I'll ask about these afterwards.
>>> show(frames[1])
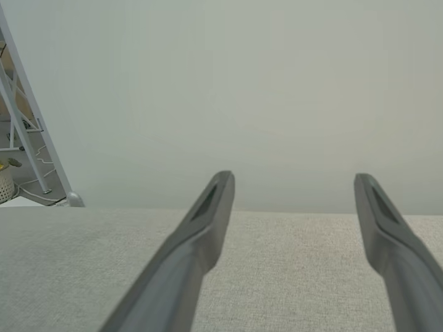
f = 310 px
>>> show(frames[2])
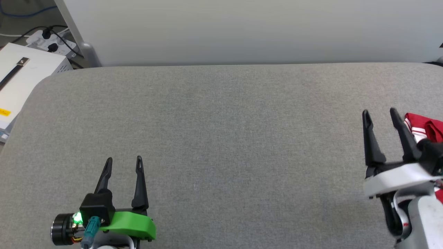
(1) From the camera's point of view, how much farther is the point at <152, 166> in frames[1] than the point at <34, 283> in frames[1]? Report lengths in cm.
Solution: ~37.9 centimetres
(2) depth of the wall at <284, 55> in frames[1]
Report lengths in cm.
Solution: ~53.5 centimetres
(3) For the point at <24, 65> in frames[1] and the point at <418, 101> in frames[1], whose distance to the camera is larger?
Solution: The point at <24, 65> in frames[1]
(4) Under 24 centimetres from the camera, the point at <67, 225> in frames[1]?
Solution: No
